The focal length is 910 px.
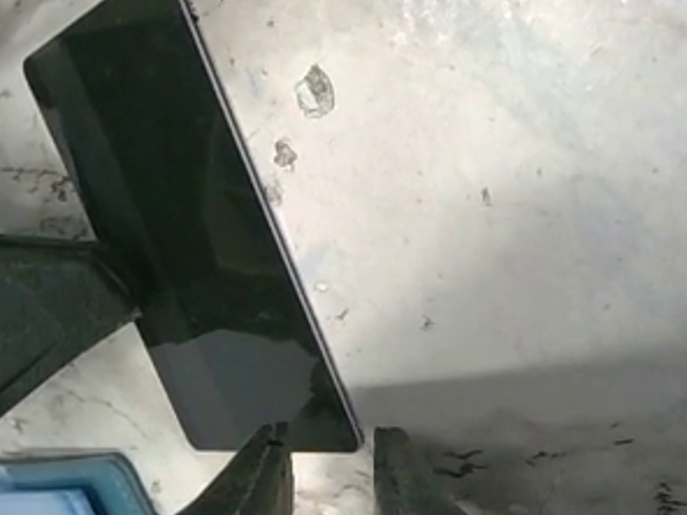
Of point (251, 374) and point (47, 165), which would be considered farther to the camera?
point (47, 165)

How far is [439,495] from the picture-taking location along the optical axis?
0.358 feet

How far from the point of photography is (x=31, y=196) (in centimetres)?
20.0

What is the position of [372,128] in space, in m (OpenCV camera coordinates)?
(0.004, -0.018, 0.128)

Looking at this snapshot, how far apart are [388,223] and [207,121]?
3.7 centimetres

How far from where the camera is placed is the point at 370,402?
15.0cm

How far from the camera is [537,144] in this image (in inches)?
4.41

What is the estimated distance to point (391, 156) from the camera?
5.05 inches

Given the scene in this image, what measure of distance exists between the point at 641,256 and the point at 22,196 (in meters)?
0.142

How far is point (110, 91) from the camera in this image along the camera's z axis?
0.165 metres

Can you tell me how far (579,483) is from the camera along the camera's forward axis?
12.6 centimetres

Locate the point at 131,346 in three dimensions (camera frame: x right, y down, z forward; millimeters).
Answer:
(-45, 19, 195)

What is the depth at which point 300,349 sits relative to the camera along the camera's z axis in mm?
156

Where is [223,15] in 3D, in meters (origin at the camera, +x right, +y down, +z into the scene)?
(-0.018, -0.036, 0.140)

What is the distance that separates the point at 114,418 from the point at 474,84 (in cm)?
13.4

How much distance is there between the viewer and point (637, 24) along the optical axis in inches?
3.88

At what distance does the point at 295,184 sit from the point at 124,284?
49mm

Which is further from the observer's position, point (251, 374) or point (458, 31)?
point (251, 374)

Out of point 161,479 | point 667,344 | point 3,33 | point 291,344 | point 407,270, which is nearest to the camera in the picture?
point 667,344

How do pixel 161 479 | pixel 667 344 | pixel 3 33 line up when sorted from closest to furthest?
pixel 667 344 → pixel 3 33 → pixel 161 479

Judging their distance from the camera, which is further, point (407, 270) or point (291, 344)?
point (291, 344)

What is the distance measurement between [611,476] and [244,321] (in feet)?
0.233

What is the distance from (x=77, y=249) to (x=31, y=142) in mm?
33
